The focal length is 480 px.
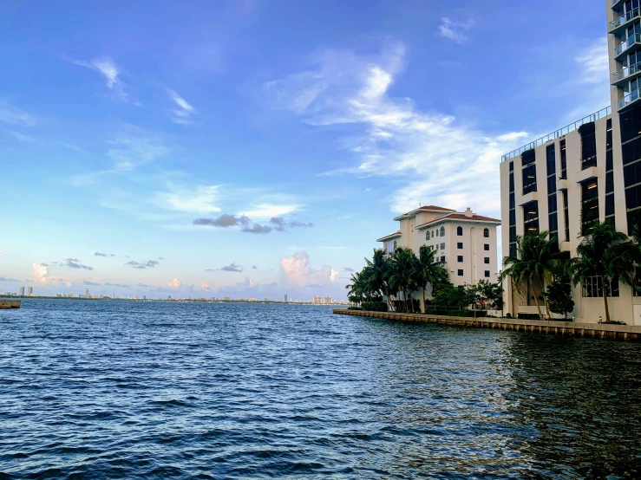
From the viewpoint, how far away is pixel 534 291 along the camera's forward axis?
6925cm

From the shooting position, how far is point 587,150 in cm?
6244

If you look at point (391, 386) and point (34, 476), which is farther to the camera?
point (391, 386)

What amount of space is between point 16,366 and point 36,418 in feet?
47.1

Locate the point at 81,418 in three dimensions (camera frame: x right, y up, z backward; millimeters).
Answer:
(-8196, -6155, -16500)

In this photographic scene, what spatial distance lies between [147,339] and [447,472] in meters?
43.9

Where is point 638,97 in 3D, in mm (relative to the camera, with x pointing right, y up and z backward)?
(35570, 15944, -53656)

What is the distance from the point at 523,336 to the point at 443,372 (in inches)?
1260

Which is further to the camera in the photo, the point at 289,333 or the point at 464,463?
the point at 289,333

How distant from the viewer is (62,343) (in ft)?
138

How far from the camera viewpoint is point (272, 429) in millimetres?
15523

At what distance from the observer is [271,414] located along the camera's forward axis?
57.4 ft

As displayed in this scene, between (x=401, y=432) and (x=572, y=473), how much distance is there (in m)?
5.03

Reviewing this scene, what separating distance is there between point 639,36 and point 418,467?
62.3m

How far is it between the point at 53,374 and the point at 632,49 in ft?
217

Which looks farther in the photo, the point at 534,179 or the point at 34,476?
the point at 534,179

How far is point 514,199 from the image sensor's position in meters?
78.2

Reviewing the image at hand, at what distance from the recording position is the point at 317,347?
43250mm

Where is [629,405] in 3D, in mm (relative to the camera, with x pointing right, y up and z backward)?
(12278, -6570, -19094)

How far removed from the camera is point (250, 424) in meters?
16.2

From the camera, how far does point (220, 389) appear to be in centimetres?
2234

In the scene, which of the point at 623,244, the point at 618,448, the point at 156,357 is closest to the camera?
the point at 618,448

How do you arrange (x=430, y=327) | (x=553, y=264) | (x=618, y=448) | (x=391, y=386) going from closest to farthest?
(x=618, y=448) < (x=391, y=386) < (x=553, y=264) < (x=430, y=327)
